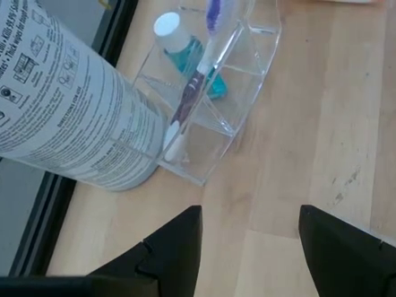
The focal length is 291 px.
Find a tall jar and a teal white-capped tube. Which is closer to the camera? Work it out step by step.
Tall jar: pixel (41, 99), depth ≈ 17.3 cm
Teal white-capped tube: pixel (178, 43), depth ≈ 22.4 cm
Depths: 17.3 < 22.4
Closer: tall jar
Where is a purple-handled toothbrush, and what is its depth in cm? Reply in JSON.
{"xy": [195, 82], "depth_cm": 20.0}
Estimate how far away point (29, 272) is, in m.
0.295
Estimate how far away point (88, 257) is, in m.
0.295
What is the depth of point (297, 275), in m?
0.224
